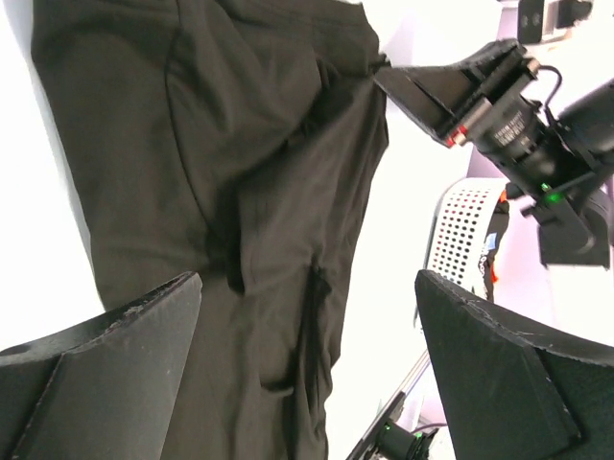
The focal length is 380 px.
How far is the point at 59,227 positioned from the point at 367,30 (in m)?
0.27

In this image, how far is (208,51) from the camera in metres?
0.19

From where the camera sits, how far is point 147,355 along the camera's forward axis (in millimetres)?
102

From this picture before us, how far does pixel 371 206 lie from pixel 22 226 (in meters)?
0.33

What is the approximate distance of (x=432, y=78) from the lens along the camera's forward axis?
0.33m

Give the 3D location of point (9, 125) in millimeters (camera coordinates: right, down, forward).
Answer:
(-117, -42, 144)

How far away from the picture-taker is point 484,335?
91 mm

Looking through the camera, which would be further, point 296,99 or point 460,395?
point 296,99

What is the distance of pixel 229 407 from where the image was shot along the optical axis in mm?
288

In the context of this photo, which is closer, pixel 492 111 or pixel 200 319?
pixel 200 319

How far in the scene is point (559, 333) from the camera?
3.31 inches

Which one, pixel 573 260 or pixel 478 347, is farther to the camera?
pixel 573 260

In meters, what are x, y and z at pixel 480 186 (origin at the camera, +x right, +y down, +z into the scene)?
(0.281, -0.077, 0.618)

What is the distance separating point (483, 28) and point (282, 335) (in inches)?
21.68

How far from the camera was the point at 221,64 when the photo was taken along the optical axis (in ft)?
0.65

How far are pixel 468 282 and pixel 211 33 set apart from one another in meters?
0.56

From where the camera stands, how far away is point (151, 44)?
16.5 centimetres

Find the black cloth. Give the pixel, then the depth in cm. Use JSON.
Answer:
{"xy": [239, 173], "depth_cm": 22.5}
